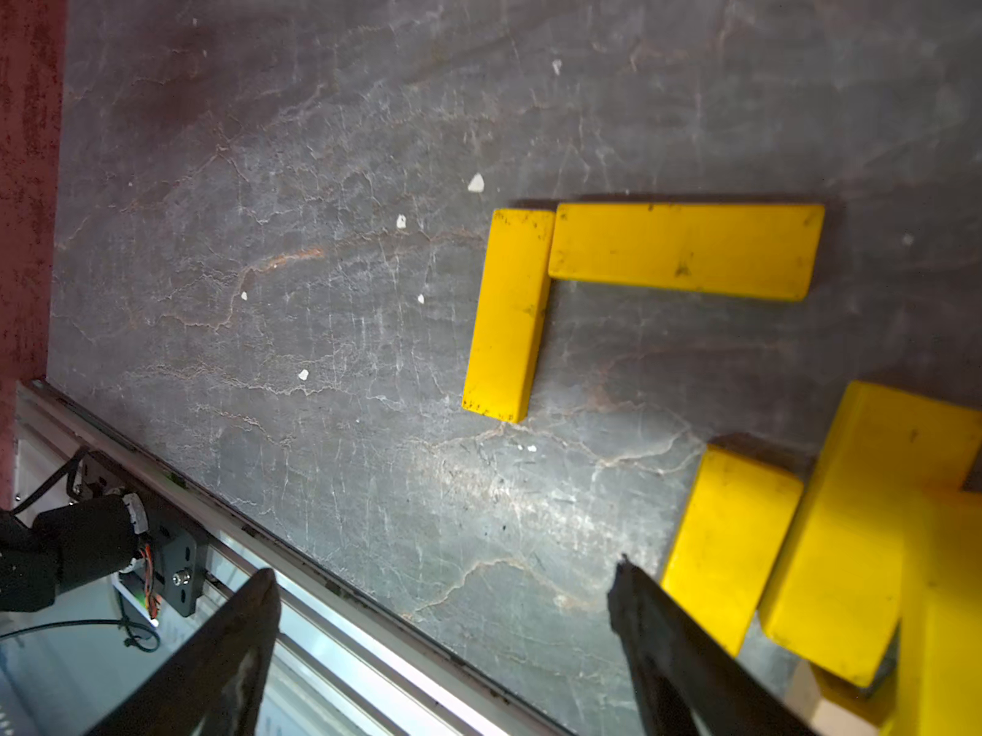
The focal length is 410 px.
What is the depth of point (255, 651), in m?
0.086
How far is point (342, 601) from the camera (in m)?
0.267
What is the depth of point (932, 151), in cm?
13.7
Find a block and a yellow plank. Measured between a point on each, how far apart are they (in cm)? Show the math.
Block: at (902, 440), depth ≈ 13.3 cm
Yellow plank: at (718, 249), depth ≈ 15.4 cm
Difference in the image plane ≈ 7.7 cm
Depth difference = 15.4 − 13.3 = 2.1 cm
Straight-line distance = √(difference in the image plane² + depth difference²) = √(7.7² + 2.1²) = 8.0 cm
